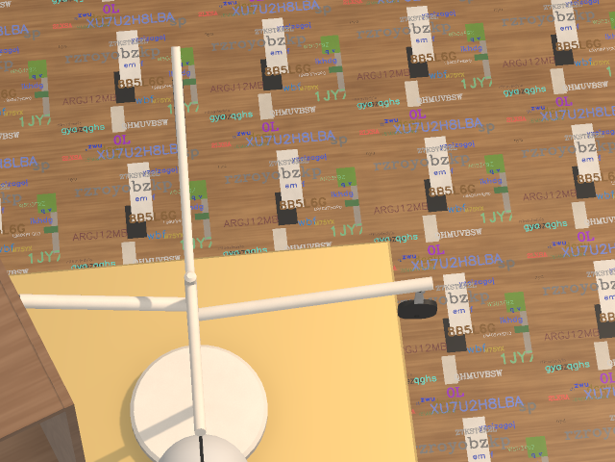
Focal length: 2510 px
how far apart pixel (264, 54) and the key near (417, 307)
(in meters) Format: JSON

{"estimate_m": 1.28}

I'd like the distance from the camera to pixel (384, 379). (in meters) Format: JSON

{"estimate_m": 1.95}

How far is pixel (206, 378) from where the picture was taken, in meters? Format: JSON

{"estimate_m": 1.93}

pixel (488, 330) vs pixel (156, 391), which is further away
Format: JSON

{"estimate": "pixel (488, 330)"}

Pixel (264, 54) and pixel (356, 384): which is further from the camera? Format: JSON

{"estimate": "pixel (264, 54)"}

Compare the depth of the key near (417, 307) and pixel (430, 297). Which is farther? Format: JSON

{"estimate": "pixel (430, 297)"}

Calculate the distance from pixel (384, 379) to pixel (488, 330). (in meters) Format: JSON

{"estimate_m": 0.94}

